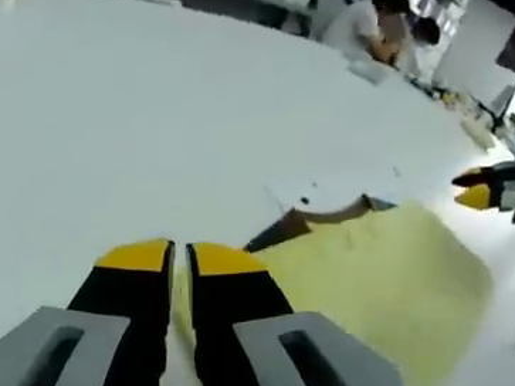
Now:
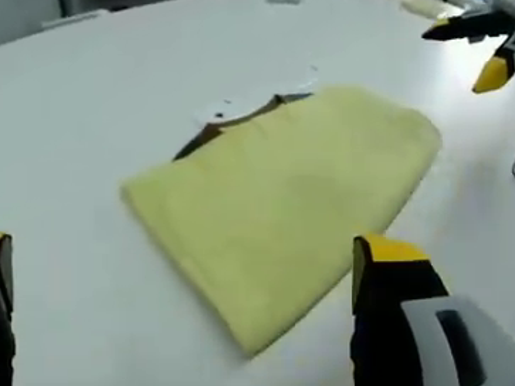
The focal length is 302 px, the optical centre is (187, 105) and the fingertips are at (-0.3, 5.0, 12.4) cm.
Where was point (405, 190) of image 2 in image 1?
[457, 352]
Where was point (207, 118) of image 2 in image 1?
[291, 200]
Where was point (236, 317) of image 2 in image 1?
out of view
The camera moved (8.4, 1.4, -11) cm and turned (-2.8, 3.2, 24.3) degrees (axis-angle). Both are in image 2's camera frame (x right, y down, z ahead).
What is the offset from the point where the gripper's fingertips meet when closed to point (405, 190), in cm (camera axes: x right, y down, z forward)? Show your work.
Match in image 1: (457, 352)
Lens distortion: too large to triangulate
Depth by eye ~ 24.9 cm
Right of the camera ~ 23.1 cm
Down from the camera ~ 9.0 cm
Offset = (right, down, depth) - fingertips = (23.1, 9.0, 24.9) - (-0.3, 5.0, 12.4) = (23.4, 4.0, 12.5) cm
If I closed now, would that point be between the fingertips? no
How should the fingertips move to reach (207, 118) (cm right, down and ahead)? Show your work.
Match in image 1: (291, 200)
Lens distortion: too large to triangulate
Depth by eye ~ 38.8 cm
Right of the camera = (x - centre x) * depth / focal length = (207 - 187) * 38.8 / 302 = 2.6 cm
Down from the camera = (y - centre y) * depth / focal length = (118 - 105) * 38.8 / 302 = 1.7 cm
Offset = (right, down, depth) - fingertips = (2.6, 1.7, 38.8) - (-0.3, 5.0, 12.4) = (2.9, -3.3, 26.4) cm
If I closed now, would that point be between the fingertips? no
